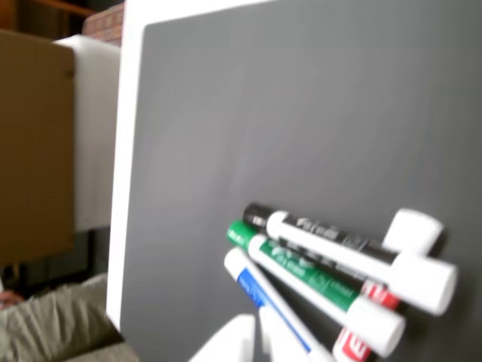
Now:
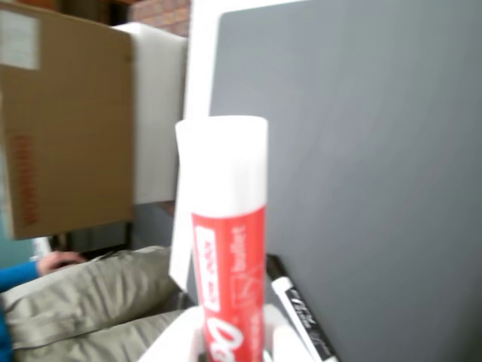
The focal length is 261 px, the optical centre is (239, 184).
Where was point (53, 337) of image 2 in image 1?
out of view
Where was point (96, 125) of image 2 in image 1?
[28, 143]
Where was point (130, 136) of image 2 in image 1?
[70, 154]
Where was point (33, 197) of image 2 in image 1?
out of view
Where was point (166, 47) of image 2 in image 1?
[112, 61]
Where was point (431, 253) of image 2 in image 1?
hidden
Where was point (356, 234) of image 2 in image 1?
hidden
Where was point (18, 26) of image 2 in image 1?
out of view
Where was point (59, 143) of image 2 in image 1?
out of view
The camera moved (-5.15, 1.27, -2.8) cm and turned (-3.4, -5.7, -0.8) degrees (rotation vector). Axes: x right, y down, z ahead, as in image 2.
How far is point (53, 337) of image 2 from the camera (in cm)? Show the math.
Match in image 1: out of view, so can't triangulate
Estimated depth ~ 57.9 cm
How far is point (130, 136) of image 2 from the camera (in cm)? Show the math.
Match in image 1: (70, 154)
Lens distortion: small
With the camera's turn undone = (70, 154) rotated by (3.4, 5.7, 0.8) degrees = (104, 138)
Shift in x = 104 - 130 = -26 px
Pixels from centre = 104 - 239 = -135 px
Depth = (focal length * move right - pixels from centre * move ahead) / shift = (261 * (-5.15) - (-135) * (-2.8)) / (-26) = (-1344.15 - 378) / (-26) = -1722.15 / (-26) = 66.2 cm
